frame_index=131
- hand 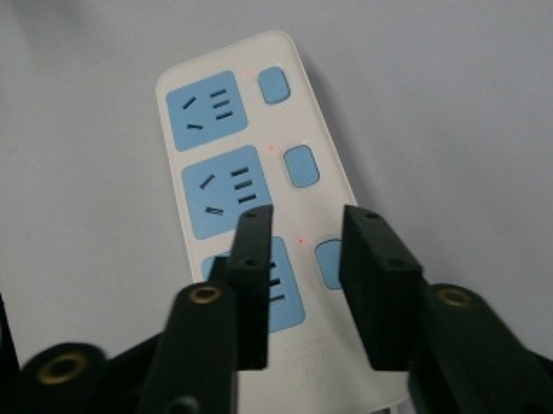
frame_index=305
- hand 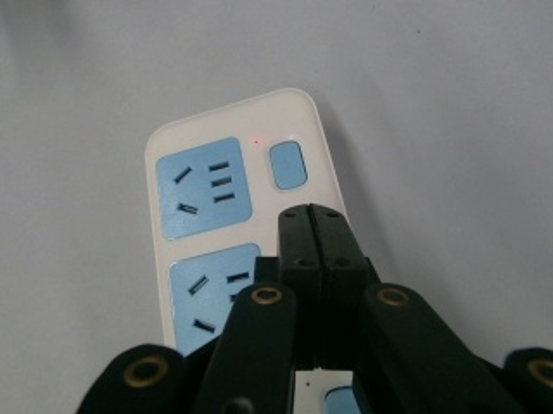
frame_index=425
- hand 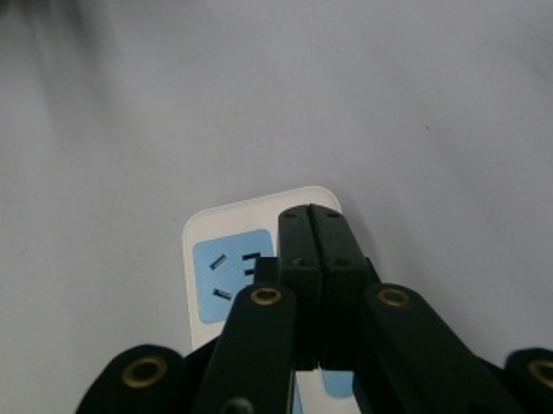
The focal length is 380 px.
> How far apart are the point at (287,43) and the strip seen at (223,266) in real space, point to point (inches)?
approximately 5.8 in
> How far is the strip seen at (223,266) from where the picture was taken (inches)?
approximately 6.2 in
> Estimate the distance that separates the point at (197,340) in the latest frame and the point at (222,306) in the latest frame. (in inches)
approximately 0.6 in
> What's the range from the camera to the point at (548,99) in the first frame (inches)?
approximately 6.8 in
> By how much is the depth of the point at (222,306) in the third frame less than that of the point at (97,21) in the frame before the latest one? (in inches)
2.6 in
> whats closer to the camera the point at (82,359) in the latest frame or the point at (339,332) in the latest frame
the point at (339,332) in the latest frame
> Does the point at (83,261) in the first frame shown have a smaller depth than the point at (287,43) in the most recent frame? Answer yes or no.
yes
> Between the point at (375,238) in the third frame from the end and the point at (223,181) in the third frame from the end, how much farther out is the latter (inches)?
approximately 3.0 in
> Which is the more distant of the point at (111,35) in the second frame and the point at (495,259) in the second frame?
the point at (111,35) in the second frame
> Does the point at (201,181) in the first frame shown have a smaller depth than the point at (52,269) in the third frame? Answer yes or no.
yes
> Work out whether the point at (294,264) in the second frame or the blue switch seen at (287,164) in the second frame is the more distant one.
the blue switch seen at (287,164) in the second frame
